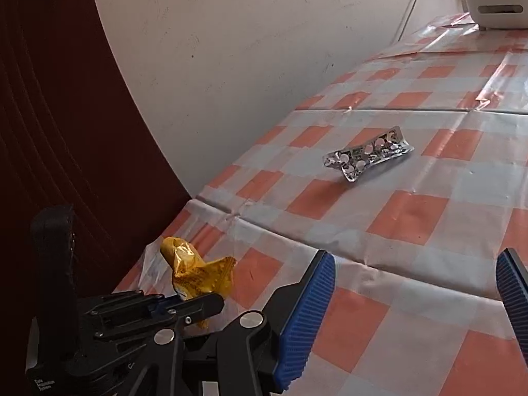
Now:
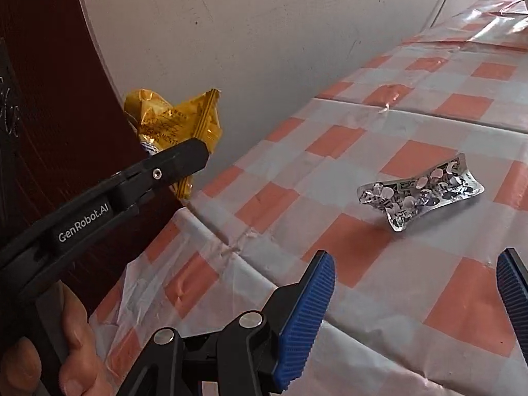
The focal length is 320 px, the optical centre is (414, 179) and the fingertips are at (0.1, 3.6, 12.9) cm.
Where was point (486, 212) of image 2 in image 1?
[415, 162]
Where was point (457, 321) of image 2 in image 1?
[389, 227]
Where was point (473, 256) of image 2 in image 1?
[403, 188]
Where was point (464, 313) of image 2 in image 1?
[394, 222]
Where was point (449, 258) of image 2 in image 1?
[386, 192]
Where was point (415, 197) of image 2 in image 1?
[365, 160]
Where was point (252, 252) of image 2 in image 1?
[249, 213]
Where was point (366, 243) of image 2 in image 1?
[330, 193]
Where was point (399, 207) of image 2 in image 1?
[353, 167]
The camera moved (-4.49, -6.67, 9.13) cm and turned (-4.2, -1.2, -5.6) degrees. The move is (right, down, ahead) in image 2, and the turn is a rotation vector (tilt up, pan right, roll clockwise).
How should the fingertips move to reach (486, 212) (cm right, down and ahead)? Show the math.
Match in image 1: (415, 162)
Lens distortion: small
Corrected for the turn = (415, 162) rotated by (4.2, 1.2, 5.6) degrees = (425, 139)
Shift in y = 139 - 212 = -73 px
Pixels from centre = 139 - 179 = -40 px
Depth = (focal length · move down - pixels from centre · move ahead) / shift = (320 · (-6.67) - (-40) · 9.13) / (-73) = (-2134.4 - (-365.2)) / (-73) = -1769.2 / (-73) = 24.2 cm
Right of the camera ≈ 5.6 cm
Down from the camera ≈ 2.6 cm
Offset = (right, down, depth) - fingertips = (5.6, 2.6, 24.2) - (0.1, 3.6, 12.9) = (5.5, -1.0, 11.3) cm
If I closed now, would that point be between the fingertips? no
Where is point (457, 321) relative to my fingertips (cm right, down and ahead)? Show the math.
Match in image 1: (389, 227)
Lens distortion: too large to triangulate
Depth ≈ 17.9 cm
Right of the camera ≈ 2.7 cm
Down from the camera ≈ 8.6 cm
Offset = (right, down, depth) - fingertips = (2.7, 8.6, 17.9) - (0.1, 3.6, 12.9) = (2.6, 5.0, 5.0) cm
If I closed now, would that point be between the fingertips? no
